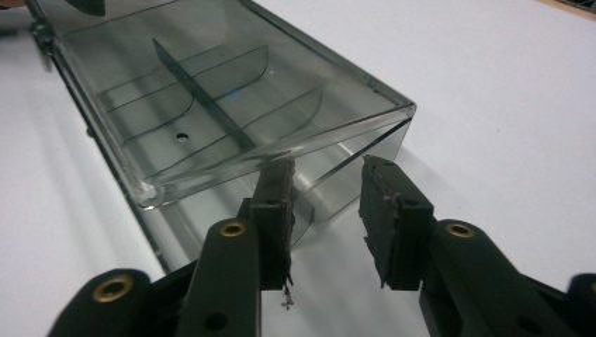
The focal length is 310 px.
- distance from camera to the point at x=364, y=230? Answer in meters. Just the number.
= 0.157
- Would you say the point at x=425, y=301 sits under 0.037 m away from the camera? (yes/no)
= No
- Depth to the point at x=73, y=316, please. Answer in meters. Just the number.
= 0.051
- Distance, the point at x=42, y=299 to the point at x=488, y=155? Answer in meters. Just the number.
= 0.249
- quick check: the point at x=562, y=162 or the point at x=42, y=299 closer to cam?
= point at x=42, y=299
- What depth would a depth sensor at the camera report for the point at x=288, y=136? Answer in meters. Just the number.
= 0.192
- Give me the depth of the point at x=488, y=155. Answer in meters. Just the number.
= 0.189
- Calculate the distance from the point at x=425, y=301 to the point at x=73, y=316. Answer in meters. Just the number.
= 0.072
